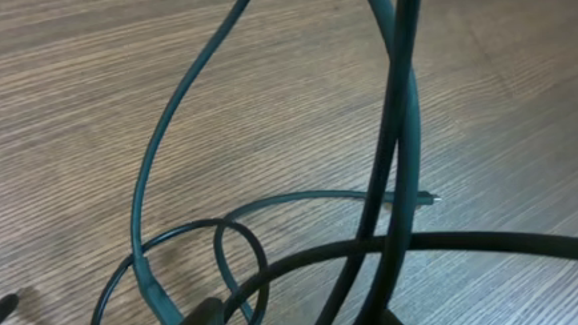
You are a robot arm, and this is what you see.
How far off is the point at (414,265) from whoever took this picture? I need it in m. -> 0.264 m.
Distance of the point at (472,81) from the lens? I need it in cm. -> 34.2 cm.
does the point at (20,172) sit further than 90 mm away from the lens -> Yep.
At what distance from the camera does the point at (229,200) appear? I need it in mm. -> 238 mm.
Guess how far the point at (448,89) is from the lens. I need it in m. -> 0.329 m.
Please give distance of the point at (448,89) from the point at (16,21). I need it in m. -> 0.285 m.
